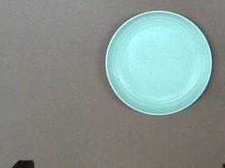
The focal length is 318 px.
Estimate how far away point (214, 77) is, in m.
0.622
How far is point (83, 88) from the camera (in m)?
0.633
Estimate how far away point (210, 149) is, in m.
0.646
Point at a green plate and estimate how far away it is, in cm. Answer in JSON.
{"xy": [159, 63], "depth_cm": 61.5}
